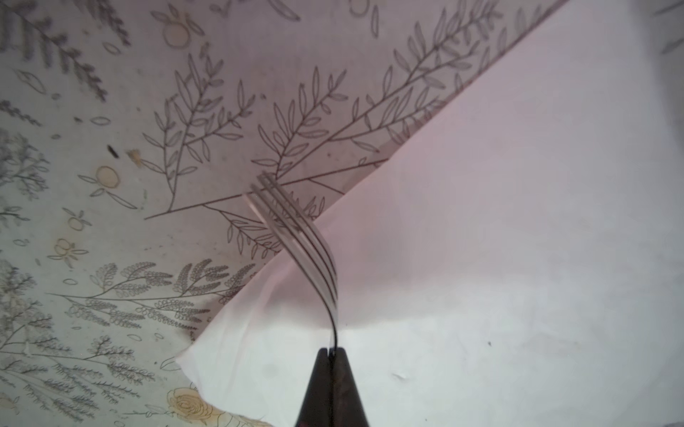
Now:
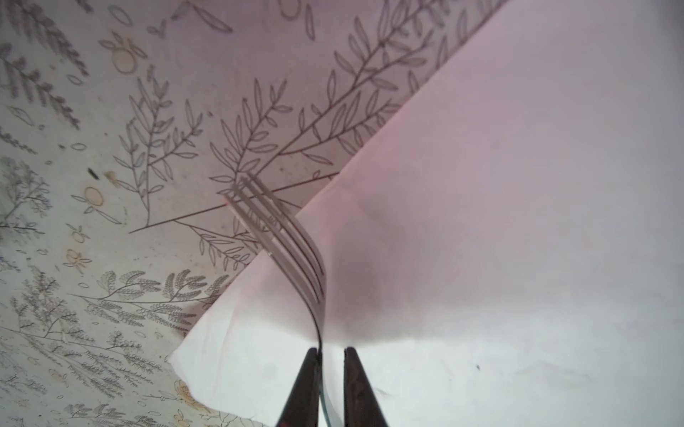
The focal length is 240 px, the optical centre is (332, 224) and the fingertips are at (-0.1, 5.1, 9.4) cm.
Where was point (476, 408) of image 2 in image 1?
[486, 383]
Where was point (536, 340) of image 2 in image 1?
[537, 313]
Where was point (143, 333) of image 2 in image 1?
[139, 336]
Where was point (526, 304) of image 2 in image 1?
[531, 280]
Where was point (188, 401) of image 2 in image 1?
[181, 414]
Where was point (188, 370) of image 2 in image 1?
[201, 369]
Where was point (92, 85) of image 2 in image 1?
[132, 56]
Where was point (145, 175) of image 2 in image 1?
[177, 156]
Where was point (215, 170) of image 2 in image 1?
[259, 153]
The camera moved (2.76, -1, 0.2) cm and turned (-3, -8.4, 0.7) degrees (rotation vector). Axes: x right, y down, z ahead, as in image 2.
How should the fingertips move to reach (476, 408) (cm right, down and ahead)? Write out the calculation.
Match in image 1: (486, 383)
Lens distortion: small
Without the rotation = (486, 383) rotated by (3, 8.4, -0.7) degrees = (537, 380)
Parallax in x = 537 − 476 = 61 px
Pixels from centre = 537 − 332 = 205 px
Depth = (focal length × move right − pixels from centre × move ahead) / parallax = (240 × 2.76 − 205 × 0.2) / 61 = (662.4 − 41) / 61 = 621.4 / 61 = 10.2 cm
Right of the camera ≈ 6.2 cm
Down from the camera ≈ 7.3 cm
Offset = (right, down, depth) − fingertips = (6.2, 7.3, 10.2) − (-0.1, 5.1, 9.4) = (6.3, 2.2, 0.8) cm
Between the fingers? no
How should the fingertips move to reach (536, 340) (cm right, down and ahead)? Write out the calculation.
Match in image 1: (537, 313)
Lens distortion: small
Without the rotation = (537, 313) rotated by (3, 8.4, -0.7) degrees = (603, 308)
Parallax in x = 603 − 536 = 67 px
Pixels from centre = 603 − 332 = 271 px
Depth = (focal length × move right − pixels from centre × move ahead) / parallax = (240 × 2.76 − 271 × 0.2) / 67 = (662.4 − 54.2) / 67 = 608.2 / 67 = 9.1 cm
Right of the camera ≈ 7.8 cm
Down from the camera ≈ 4.1 cm
Offset = (right, down, depth) − fingertips = (7.8, 4.1, 9.1) − (-0.1, 5.1, 9.4) = (7.9, -1.0, -0.3) cm
Between the fingers? no
